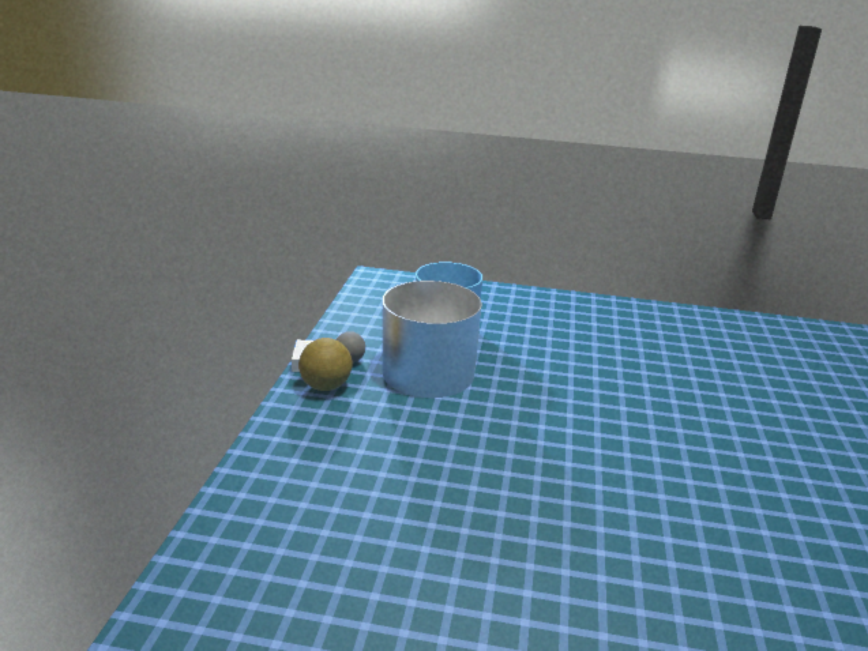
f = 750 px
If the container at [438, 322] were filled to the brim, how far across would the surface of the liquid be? 0.124 meters
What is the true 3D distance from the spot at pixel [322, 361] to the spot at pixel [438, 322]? 0.194 meters
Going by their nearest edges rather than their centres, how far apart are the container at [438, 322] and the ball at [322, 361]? 0.043 meters
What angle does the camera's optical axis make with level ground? 27 degrees
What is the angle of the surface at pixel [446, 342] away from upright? 0 degrees
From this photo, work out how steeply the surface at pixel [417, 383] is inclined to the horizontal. 88 degrees
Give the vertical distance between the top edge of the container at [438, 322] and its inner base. 0.104 meters
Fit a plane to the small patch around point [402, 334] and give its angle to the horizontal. 90 degrees
